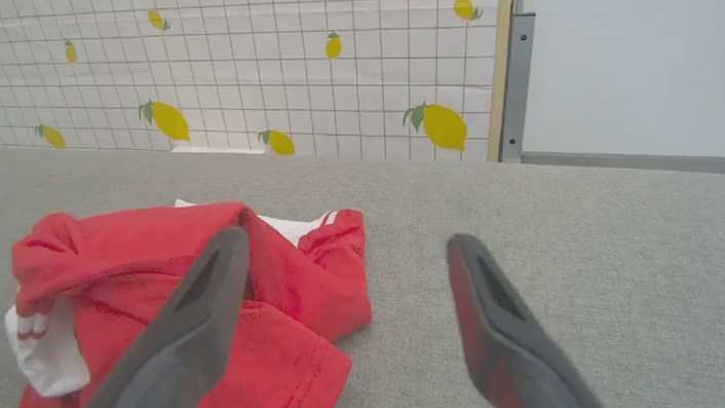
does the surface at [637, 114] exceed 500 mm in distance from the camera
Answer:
Yes.
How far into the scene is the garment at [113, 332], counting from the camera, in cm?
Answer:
It's 19.9 cm away.
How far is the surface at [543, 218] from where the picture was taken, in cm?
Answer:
36.5 cm or so.
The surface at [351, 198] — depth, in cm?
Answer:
39.8 cm or so.
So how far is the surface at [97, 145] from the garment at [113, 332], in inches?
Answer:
Estimated: 43.6 in.
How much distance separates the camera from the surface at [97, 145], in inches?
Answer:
Estimated at 45.4 in.
